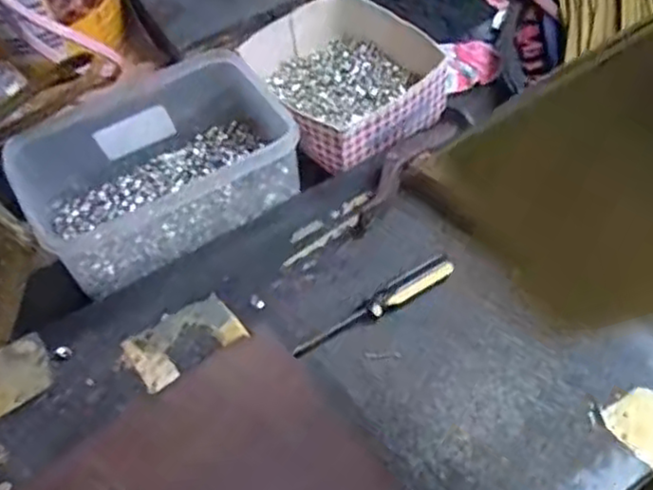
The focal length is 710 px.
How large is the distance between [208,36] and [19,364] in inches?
14.30

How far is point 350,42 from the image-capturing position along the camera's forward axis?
25.72 inches

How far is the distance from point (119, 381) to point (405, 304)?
187 mm

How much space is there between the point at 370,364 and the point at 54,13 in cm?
44.3

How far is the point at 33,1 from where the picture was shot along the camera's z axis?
63.5 cm

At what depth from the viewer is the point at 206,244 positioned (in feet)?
1.777

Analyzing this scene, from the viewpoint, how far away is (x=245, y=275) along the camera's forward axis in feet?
1.668

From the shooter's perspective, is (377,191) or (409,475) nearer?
(409,475)

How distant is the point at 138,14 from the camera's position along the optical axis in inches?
28.19

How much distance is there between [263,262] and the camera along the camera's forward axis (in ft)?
1.687

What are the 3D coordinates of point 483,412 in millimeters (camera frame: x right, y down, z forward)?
(97, 103, 434)

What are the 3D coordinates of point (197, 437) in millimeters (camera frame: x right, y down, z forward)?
(-69, 103, 387)

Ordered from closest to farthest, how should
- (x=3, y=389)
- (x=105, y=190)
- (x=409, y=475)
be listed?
(x=409, y=475)
(x=3, y=389)
(x=105, y=190)

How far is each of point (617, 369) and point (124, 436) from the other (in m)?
0.298

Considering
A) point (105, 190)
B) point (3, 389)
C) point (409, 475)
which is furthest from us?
point (105, 190)

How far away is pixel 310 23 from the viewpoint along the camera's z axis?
2.106 ft

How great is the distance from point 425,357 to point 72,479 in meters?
0.218

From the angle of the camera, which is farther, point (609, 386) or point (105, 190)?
point (105, 190)

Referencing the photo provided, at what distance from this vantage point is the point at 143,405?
40.3 centimetres

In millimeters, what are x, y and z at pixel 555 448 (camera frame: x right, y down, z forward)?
(136, 121, 417)

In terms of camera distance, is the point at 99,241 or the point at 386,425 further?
the point at 99,241

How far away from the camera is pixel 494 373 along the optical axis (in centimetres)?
44.9

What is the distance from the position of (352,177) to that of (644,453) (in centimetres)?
28.2
